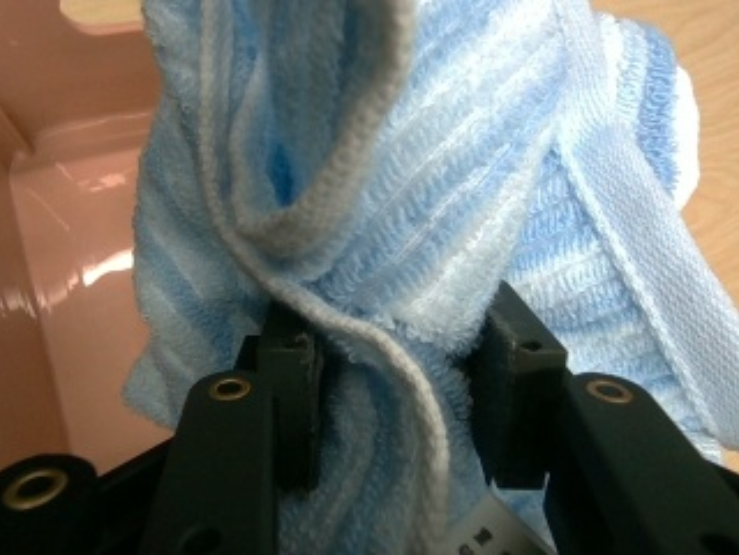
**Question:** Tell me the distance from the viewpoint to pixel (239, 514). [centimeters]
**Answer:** About 5.0 centimeters.

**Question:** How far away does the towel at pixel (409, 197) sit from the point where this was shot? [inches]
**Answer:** About 3.2 inches.

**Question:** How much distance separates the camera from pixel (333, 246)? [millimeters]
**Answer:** About 81 millimeters.

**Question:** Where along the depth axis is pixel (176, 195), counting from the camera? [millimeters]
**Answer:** About 91 millimeters.

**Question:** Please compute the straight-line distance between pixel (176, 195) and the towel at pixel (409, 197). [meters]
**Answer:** About 0.043 meters.

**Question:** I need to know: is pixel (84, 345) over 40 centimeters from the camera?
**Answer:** No.

